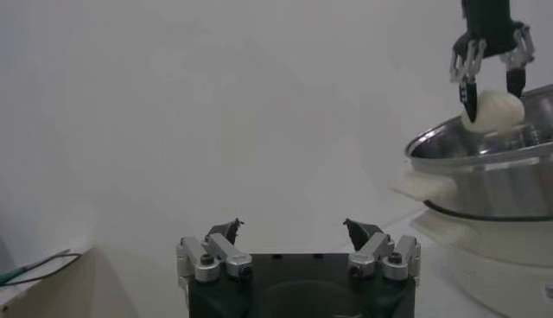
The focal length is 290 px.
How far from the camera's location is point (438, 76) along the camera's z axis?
674 millimetres

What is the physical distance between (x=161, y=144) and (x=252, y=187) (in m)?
0.23

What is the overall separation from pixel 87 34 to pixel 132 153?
0.27m

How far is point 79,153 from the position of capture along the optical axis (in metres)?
0.64

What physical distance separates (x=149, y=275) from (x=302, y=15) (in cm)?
71.0

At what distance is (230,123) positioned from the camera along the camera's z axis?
65.4 cm

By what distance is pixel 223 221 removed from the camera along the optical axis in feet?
2.24

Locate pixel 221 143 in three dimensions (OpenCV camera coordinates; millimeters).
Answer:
(-130, -38, 659)

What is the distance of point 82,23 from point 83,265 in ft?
1.82

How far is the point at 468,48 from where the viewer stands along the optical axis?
376 millimetres

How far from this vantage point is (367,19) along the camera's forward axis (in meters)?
0.65

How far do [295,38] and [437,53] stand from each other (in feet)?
1.12

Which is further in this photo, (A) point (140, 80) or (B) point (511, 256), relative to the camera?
(A) point (140, 80)

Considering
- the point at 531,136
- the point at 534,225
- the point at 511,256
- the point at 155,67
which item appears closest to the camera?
the point at 534,225

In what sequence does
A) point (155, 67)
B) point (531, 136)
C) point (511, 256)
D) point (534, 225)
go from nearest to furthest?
point (534, 225) < point (511, 256) < point (531, 136) < point (155, 67)

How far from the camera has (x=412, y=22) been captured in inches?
25.75

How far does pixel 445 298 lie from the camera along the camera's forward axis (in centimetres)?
42.5

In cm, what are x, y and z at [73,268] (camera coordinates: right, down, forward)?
(-49.1, 26.0, 67.7)

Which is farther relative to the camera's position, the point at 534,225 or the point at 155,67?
the point at 155,67

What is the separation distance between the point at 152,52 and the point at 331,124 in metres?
0.43

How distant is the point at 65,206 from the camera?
0.66 meters

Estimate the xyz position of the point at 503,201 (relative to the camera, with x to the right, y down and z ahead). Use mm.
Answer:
(235, 43, 293)
